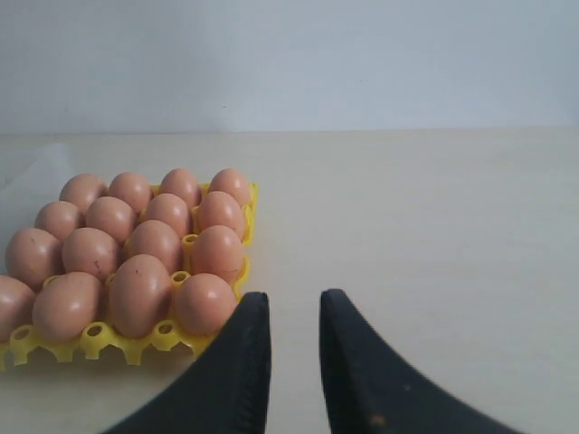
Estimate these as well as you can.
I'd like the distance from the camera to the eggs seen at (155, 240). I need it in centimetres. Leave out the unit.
34.7
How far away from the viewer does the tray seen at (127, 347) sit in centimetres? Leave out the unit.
31.1
